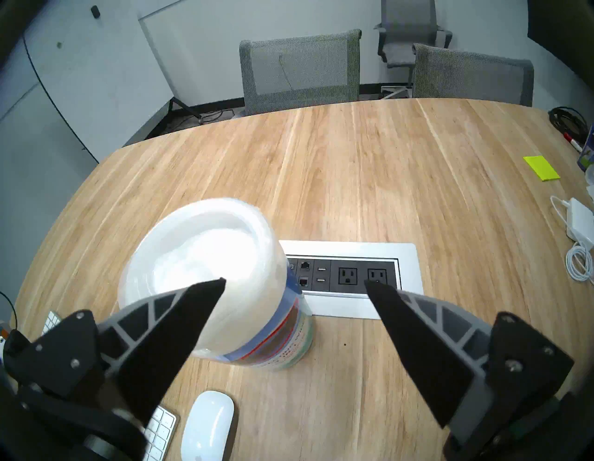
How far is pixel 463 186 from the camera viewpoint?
0.396m

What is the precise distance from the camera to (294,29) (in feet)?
5.769

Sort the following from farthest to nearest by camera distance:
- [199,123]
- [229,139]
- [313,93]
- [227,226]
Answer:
[199,123] > [313,93] > [229,139] > [227,226]

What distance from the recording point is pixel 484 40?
1.352 metres

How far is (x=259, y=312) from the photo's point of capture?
127 millimetres

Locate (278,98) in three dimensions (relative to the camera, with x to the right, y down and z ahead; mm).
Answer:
(-61, -486, 842)

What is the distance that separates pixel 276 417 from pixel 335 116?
0.674 m

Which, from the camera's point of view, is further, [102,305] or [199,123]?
[199,123]

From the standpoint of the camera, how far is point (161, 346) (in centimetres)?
6.8

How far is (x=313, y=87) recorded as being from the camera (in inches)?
30.31

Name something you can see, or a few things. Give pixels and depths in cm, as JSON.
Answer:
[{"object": "recessed power panel", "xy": [350, 277], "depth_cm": 33.2}]

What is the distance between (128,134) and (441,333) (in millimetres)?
2481

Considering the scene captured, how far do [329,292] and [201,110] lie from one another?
281.9cm

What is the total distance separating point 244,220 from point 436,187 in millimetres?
404

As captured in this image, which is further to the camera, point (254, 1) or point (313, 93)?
point (254, 1)

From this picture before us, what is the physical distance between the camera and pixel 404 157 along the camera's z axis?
1.540 feet

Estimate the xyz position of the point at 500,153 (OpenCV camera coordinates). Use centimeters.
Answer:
(46.6, -15.9, 43.0)

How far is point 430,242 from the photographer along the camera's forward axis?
342 mm
